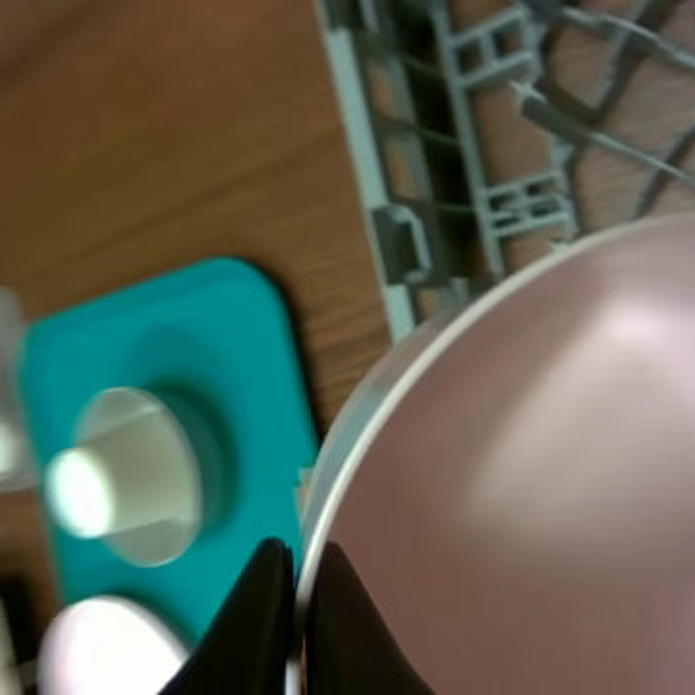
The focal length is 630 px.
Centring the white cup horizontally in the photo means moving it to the right.
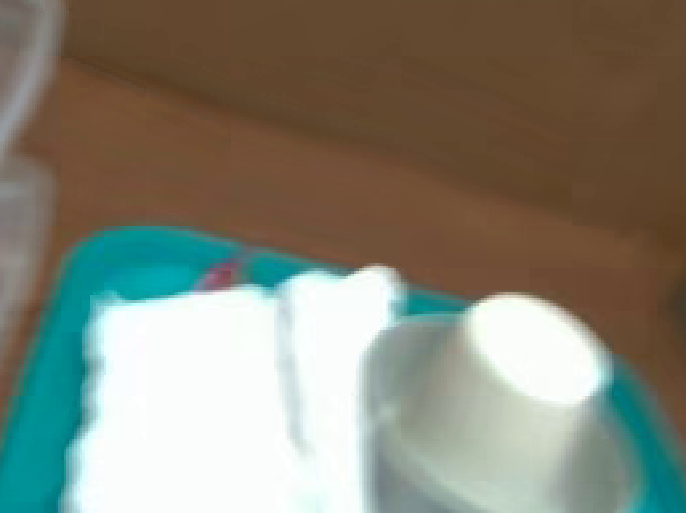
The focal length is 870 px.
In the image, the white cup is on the right.
